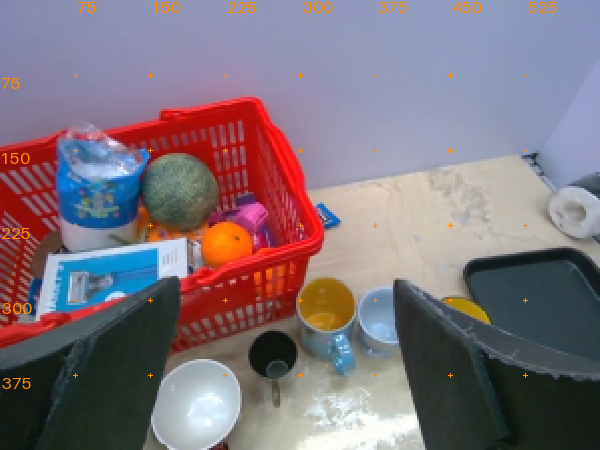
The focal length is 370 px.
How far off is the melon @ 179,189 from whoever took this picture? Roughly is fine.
About 53 centimetres

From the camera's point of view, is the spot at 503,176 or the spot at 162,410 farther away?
The spot at 503,176

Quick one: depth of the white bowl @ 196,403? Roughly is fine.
About 52 centimetres

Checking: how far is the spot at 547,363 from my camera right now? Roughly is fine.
About 7 centimetres

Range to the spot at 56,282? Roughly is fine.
About 48 centimetres

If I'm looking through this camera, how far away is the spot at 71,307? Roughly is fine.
About 47 centimetres

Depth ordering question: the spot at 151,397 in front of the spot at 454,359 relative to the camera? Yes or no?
No

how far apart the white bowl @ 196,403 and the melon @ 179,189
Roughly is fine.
About 31 centimetres

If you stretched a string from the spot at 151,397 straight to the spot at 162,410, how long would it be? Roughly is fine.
About 41 centimetres

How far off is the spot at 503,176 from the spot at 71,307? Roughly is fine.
About 85 centimetres

